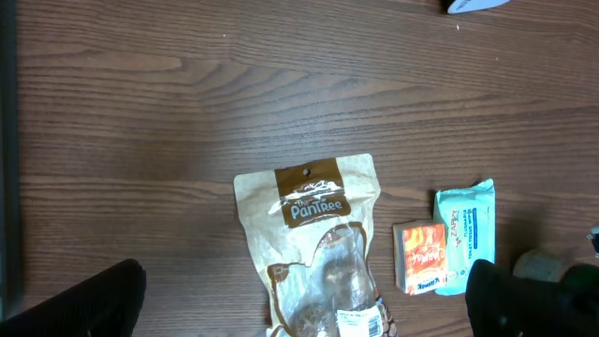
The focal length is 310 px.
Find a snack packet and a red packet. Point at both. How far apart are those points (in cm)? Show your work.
Snack packet: at (304, 202), depth: about 31.0 cm
Red packet: at (418, 237), depth: about 33.3 cm
Gap in the image plane: about 13.2 cm
Depth gap = 33.3 - 31.0 = 2.3 cm
Straight-line distance = sqrt(gap in the image plane^2 + depth gap^2) = sqrt(13.2^2 + 2.3^2) = 13.4 cm
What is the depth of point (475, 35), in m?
0.365
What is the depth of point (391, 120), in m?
0.348
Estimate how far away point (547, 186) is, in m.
0.396
